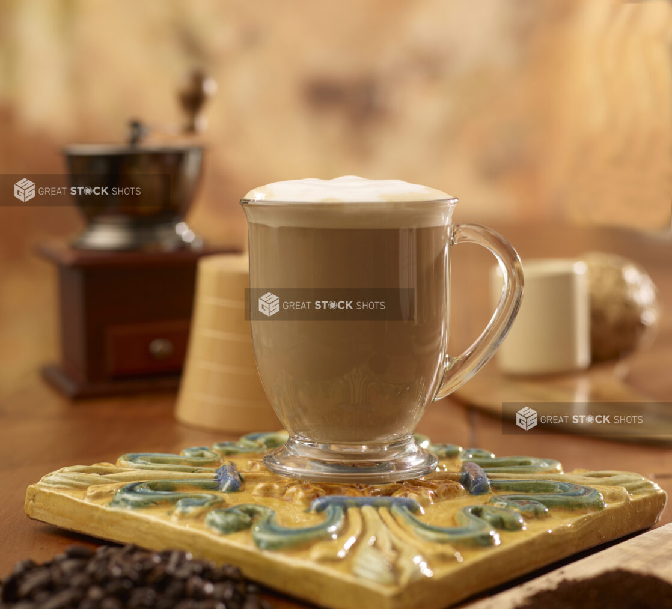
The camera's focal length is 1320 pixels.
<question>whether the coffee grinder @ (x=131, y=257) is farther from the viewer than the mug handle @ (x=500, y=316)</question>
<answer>Yep.</answer>
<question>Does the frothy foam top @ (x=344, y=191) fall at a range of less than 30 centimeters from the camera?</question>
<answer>Nope.</answer>
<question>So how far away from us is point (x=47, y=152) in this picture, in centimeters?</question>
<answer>About 106.5 centimeters.</answer>
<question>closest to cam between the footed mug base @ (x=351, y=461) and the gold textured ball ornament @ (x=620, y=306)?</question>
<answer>The footed mug base.</answer>
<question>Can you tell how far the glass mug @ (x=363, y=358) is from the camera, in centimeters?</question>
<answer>About 54.6 centimeters.</answer>
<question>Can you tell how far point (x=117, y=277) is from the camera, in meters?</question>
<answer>About 0.861 meters.</answer>
